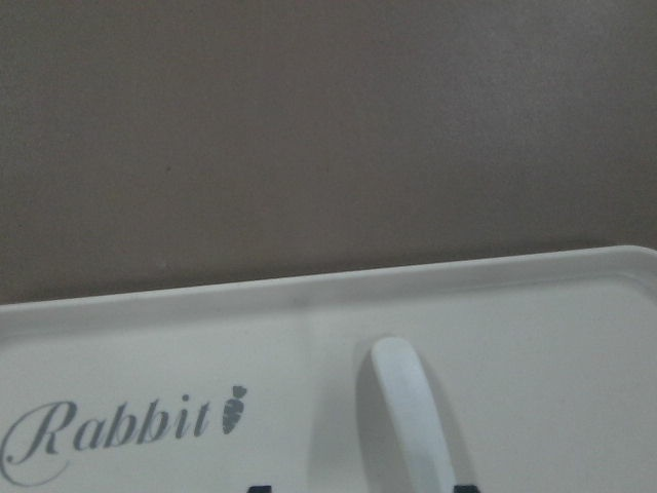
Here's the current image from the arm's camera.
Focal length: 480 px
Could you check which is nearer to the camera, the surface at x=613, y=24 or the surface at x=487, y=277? surface at x=487, y=277
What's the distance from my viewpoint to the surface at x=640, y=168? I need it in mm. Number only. 219
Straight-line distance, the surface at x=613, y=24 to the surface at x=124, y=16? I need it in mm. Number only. 239
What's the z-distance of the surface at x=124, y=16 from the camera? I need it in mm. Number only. 220
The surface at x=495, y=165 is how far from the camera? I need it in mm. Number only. 214
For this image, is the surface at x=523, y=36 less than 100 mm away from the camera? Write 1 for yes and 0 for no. 0
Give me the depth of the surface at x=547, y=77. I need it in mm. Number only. 229
